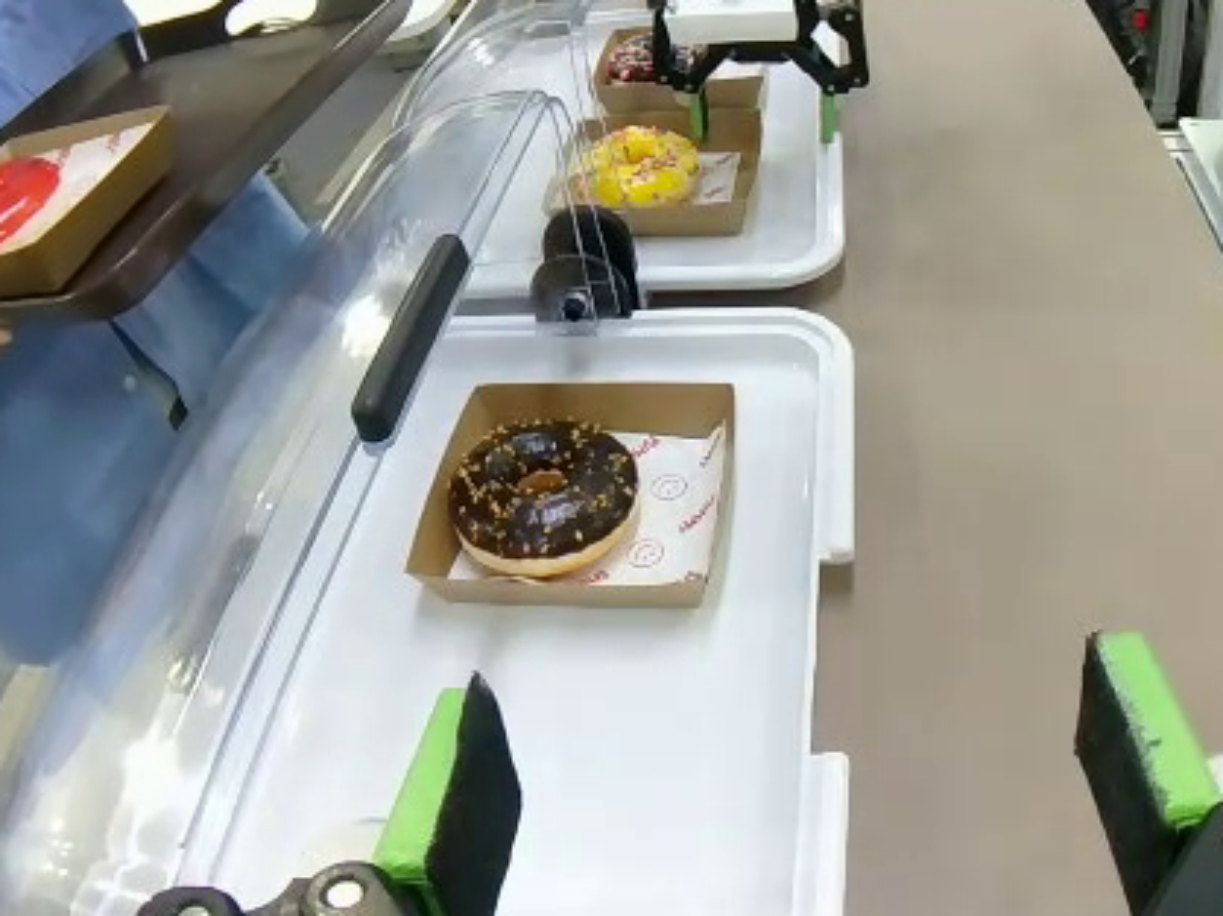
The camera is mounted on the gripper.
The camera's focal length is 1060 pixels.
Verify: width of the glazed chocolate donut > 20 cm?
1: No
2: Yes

1

